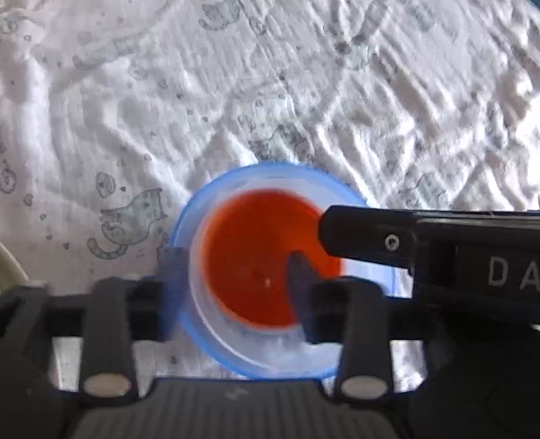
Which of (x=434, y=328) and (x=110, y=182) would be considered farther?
(x=110, y=182)

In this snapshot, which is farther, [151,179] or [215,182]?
[151,179]

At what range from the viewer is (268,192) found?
17.9 cm

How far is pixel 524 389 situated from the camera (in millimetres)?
60

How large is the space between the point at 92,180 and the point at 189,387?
194 millimetres

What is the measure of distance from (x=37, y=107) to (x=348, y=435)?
263 mm

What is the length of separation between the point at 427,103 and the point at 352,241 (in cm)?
22.4

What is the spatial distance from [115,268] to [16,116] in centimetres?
12.0

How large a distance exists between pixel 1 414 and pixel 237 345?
0.131 meters

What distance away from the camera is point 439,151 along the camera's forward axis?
11.63 inches

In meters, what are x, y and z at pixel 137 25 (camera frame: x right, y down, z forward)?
(-0.097, -0.141, 0.288)

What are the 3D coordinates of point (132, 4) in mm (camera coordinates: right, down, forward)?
(-105, -164, 296)

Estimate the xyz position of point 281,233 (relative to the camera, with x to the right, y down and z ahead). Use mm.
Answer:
(5, 6, 178)

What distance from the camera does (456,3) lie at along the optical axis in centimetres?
38.8

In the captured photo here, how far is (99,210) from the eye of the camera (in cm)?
22.7

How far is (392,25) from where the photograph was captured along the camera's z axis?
34.6 centimetres

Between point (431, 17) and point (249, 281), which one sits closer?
point (249, 281)

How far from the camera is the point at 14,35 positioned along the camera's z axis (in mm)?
258

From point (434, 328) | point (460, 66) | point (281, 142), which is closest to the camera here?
point (434, 328)

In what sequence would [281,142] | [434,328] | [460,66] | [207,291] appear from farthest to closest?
[460,66]
[281,142]
[207,291]
[434,328]

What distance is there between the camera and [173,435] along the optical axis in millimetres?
55

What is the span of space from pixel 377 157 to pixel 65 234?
199 mm

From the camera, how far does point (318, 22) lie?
0.331 meters
